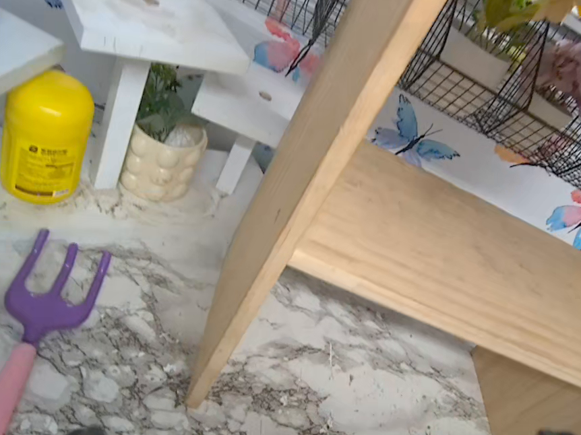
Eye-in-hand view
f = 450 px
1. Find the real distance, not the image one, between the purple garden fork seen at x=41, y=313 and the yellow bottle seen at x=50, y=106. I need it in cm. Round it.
They're about 18 cm apart.
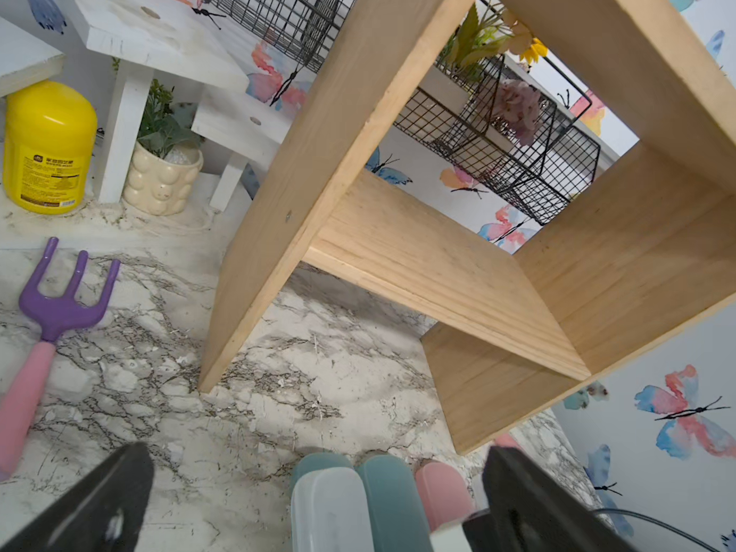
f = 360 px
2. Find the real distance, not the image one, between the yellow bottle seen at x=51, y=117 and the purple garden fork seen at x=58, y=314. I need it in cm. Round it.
They're about 17 cm apart.
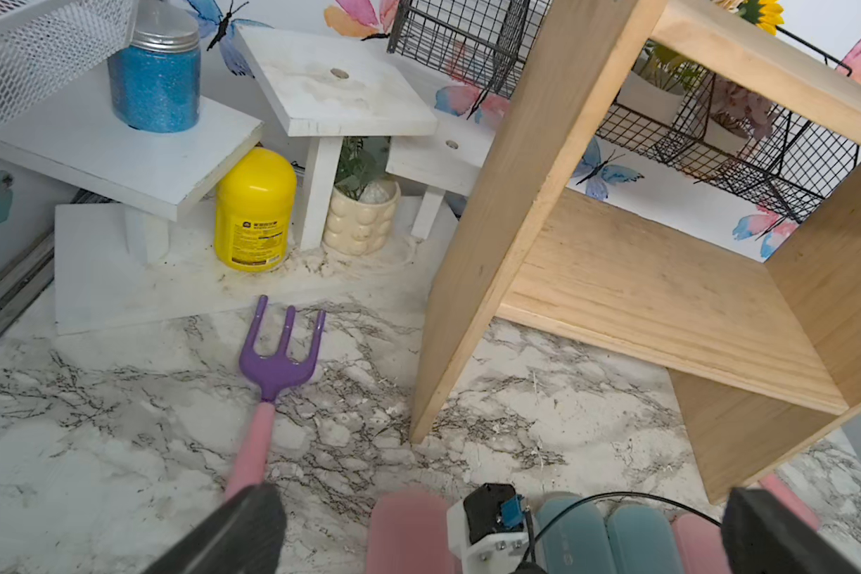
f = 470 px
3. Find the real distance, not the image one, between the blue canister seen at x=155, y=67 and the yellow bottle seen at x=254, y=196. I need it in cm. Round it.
They're about 13 cm apart.
